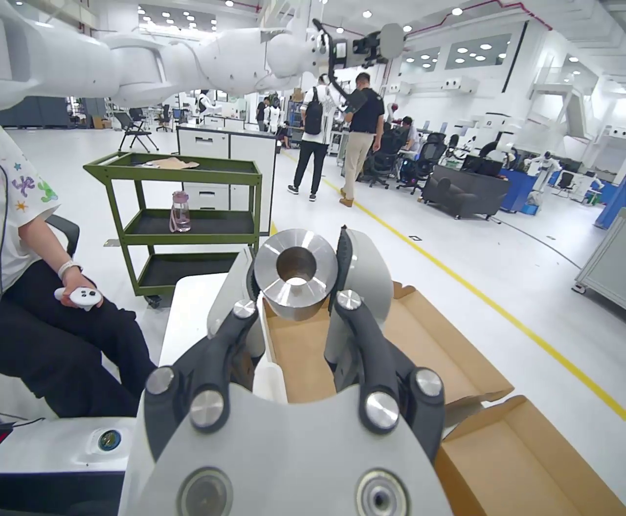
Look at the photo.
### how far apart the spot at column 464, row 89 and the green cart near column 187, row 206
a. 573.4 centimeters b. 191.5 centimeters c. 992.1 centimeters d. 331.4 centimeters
a. 573.4 centimeters

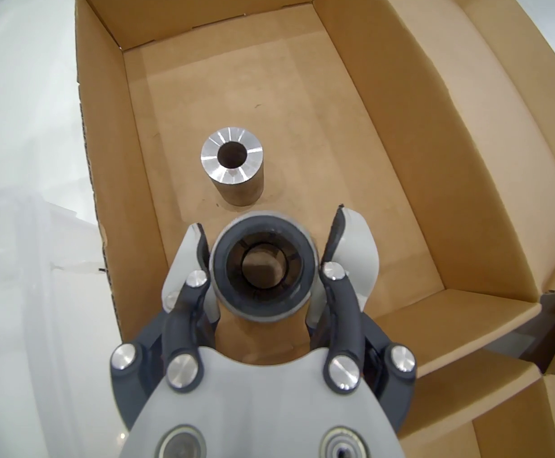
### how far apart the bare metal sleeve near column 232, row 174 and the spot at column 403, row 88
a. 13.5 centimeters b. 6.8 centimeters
a. 13.5 centimeters

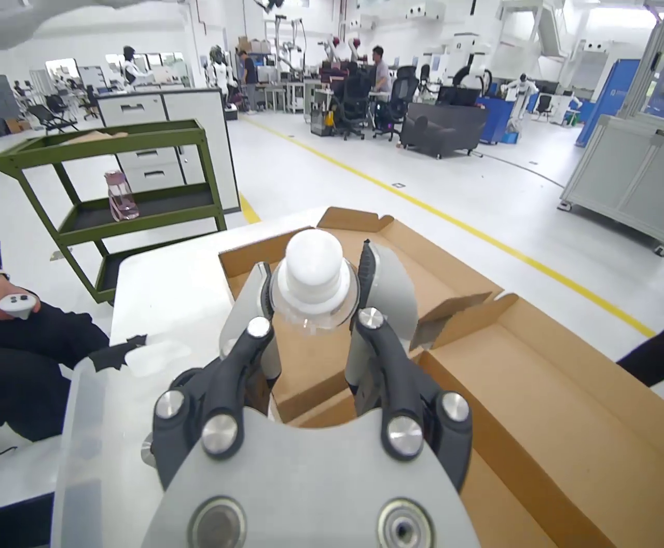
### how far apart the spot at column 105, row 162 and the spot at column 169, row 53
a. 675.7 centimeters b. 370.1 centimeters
b. 370.1 centimeters

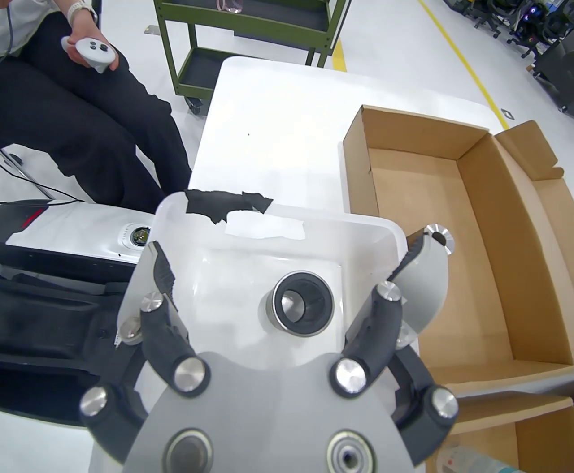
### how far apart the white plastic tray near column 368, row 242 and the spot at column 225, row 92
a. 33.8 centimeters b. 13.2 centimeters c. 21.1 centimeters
a. 33.8 centimeters

